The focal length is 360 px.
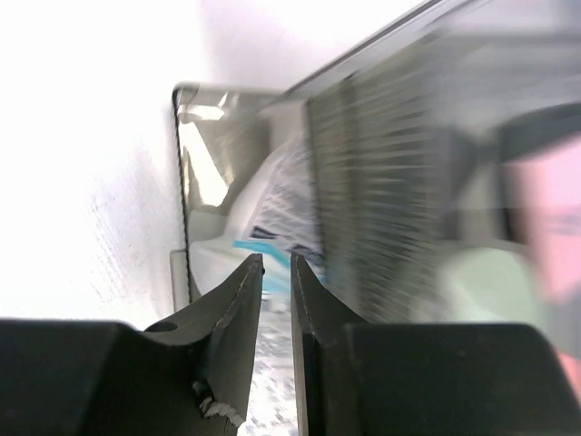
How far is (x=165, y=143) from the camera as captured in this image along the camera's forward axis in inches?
9.11

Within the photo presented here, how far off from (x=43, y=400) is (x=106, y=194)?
21.8 centimetres

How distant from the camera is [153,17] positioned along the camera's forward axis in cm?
21.9

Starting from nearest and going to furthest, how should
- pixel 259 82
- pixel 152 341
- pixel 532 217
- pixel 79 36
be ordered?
pixel 152 341
pixel 532 217
pixel 79 36
pixel 259 82

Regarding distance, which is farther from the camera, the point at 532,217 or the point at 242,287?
the point at 532,217

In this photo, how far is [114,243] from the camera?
22.8 centimetres

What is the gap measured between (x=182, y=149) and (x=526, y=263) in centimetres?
20.5

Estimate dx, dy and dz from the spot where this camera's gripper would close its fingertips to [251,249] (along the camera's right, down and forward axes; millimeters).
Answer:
(-16, -2, 52)

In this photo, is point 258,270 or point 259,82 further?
point 259,82

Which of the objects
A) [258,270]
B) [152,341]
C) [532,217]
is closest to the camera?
[152,341]

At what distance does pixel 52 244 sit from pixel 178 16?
0.163m

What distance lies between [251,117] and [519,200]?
0.171 m

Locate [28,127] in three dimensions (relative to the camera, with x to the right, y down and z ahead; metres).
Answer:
(-0.153, -0.056, 0.204)

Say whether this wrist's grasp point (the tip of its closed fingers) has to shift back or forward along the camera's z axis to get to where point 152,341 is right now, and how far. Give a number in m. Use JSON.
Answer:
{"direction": "back", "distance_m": 0.111}

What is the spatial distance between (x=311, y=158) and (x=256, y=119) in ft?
0.209

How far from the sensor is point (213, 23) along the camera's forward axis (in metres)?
0.232

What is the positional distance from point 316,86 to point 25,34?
0.590 feet

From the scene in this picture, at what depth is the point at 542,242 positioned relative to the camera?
6.40 inches

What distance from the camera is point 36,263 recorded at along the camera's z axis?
0.703ft

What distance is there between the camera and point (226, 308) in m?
0.088

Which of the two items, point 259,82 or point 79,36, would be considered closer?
point 79,36

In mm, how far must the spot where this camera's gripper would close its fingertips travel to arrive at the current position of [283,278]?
62

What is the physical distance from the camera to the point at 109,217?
0.225m

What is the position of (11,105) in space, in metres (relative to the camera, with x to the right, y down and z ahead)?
(-0.159, -0.067, 0.200)

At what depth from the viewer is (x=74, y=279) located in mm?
223

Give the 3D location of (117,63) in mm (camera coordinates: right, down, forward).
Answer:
(-106, -98, 216)

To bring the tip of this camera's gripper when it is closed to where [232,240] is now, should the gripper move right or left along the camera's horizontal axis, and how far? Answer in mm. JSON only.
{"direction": "left", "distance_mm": 26}
